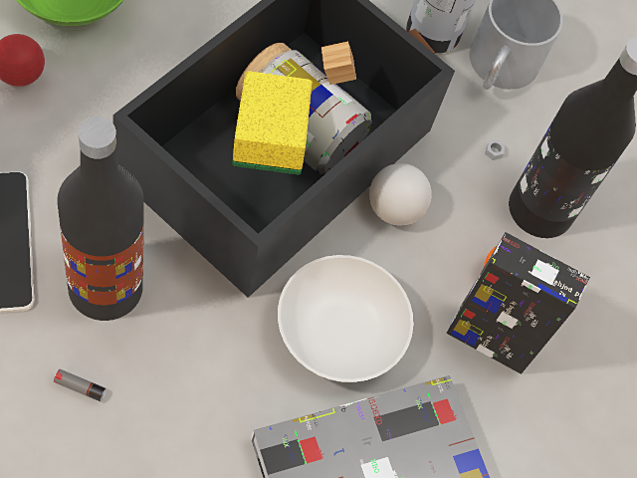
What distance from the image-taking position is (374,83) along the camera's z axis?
4.463 ft

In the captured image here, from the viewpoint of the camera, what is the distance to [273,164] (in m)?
1.171

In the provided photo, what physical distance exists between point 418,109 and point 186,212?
0.265 meters

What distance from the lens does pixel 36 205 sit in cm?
125.2

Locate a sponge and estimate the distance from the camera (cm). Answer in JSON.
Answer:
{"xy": [272, 122], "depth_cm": 116.9}

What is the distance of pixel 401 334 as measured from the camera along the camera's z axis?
1.214 meters

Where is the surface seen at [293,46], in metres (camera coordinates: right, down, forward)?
(-0.030, -0.224, 1.385)

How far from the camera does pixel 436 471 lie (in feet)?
3.774

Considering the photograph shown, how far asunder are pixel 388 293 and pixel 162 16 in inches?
16.94

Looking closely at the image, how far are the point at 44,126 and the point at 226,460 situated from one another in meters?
0.420

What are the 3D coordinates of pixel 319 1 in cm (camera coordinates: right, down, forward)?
(0.2, -26.5, 133.1)

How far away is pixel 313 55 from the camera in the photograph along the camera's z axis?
1.383 metres

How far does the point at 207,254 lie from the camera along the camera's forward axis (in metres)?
1.239

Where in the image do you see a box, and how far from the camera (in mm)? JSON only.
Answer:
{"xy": [518, 303], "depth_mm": 1129}

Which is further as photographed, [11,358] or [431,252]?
[431,252]

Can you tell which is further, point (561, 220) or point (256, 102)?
point (561, 220)

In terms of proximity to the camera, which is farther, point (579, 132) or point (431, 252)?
point (431, 252)

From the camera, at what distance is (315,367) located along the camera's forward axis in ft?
3.905

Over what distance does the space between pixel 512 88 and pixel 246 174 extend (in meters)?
0.340
